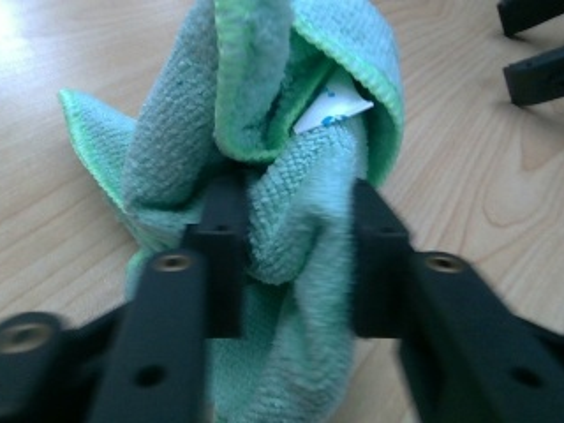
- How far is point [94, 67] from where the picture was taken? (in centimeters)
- About 18.6 centimeters.
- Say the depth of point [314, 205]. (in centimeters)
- About 8.9 centimeters.
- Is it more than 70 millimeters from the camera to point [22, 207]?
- Yep.
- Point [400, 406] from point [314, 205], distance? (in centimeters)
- About 7.0 centimeters.
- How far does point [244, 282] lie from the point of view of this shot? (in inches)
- About 3.2 inches.
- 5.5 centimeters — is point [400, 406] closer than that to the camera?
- Nope.
